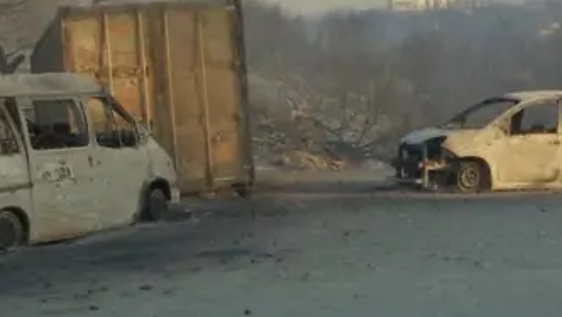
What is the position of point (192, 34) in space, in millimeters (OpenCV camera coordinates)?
(-1368, -1902, 19526)

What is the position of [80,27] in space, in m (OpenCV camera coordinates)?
(-3.03, -1.97, 19.12)

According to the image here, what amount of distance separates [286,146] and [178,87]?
26.0 metres

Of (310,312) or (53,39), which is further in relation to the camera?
(53,39)

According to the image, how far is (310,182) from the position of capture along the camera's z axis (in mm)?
25301

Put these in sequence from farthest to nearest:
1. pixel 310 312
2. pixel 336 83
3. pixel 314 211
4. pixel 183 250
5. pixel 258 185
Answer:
pixel 336 83
pixel 258 185
pixel 314 211
pixel 183 250
pixel 310 312

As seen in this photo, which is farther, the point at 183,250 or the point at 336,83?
the point at 336,83

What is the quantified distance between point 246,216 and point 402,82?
6276 centimetres

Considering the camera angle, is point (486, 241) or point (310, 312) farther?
point (486, 241)

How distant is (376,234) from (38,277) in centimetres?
370

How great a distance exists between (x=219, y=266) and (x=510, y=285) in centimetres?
325

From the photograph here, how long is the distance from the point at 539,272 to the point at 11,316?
13.8 ft

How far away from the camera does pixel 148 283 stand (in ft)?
36.6

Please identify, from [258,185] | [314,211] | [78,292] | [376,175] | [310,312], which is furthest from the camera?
[376,175]

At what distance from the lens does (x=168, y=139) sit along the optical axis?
64.1 ft

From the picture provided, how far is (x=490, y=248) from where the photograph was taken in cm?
1196

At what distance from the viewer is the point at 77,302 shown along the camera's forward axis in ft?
34.0

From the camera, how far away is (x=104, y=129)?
15.7 meters

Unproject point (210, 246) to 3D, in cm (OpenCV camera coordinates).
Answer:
(-75, 94, 1359)

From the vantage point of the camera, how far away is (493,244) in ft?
40.0

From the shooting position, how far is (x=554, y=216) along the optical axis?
14.9m

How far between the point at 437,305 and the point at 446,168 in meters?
10.8

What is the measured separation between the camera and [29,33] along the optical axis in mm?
43283
